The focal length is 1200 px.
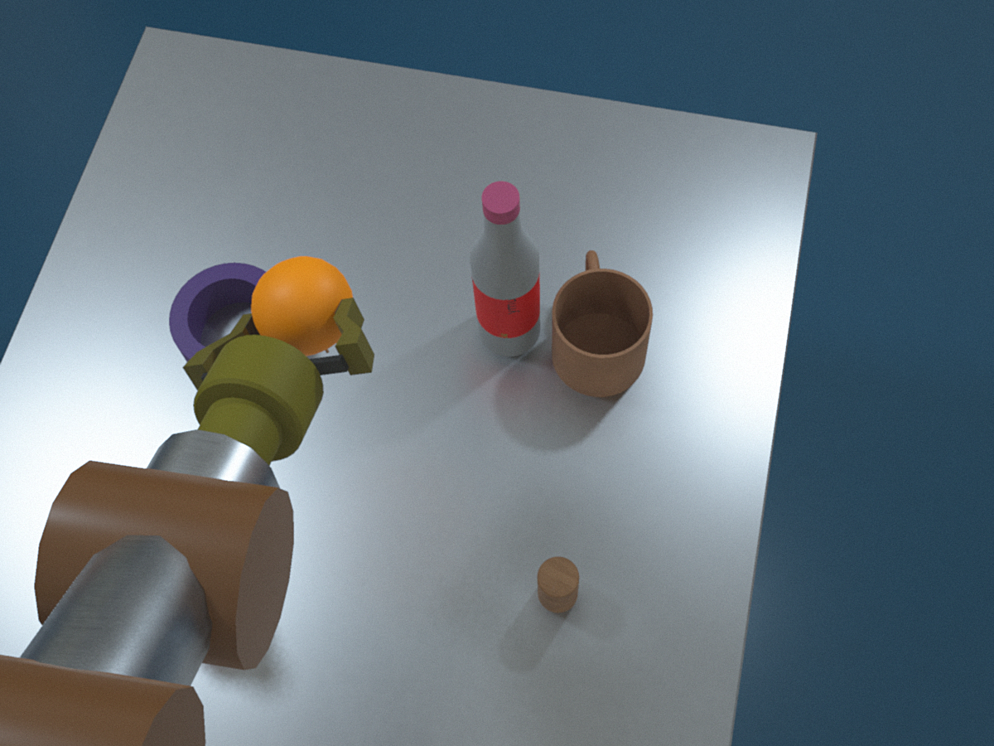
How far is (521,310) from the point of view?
106.5 centimetres

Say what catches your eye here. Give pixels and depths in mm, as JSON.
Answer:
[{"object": "bottle", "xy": [505, 275], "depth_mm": 1011}]

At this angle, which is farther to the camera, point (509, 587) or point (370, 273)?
point (370, 273)

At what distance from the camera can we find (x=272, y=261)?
1200 mm

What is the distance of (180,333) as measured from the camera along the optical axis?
1116 millimetres

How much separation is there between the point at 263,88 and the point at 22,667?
0.875 metres

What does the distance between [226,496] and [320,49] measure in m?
1.769

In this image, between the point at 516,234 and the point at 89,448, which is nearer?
the point at 516,234

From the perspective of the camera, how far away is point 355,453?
1111 mm

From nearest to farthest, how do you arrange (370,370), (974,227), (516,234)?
(370,370) → (516,234) → (974,227)

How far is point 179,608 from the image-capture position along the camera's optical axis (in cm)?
61.7

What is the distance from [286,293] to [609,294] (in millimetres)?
384

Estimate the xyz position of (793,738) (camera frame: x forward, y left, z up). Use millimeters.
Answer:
(1734, -427, -528)

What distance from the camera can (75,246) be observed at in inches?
47.87

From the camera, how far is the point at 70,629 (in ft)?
1.883

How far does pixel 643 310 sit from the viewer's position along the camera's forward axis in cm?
109.5

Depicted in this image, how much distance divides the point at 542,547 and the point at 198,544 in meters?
0.469

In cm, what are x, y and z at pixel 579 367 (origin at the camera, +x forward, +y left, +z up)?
(107.7, -7.4, 0.5)
